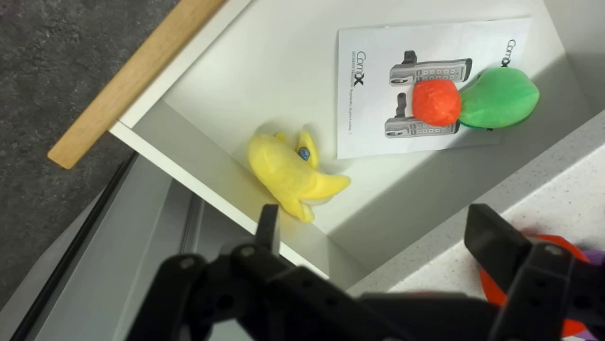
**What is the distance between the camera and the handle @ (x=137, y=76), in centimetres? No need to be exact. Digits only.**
24

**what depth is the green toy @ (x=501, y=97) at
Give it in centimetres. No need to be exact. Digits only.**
36

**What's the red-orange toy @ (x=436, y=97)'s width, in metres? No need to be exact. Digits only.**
0.05

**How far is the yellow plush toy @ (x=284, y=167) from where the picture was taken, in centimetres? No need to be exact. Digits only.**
37

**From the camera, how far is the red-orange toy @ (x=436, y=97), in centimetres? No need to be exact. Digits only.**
36

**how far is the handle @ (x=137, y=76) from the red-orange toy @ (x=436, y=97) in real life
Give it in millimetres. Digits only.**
277

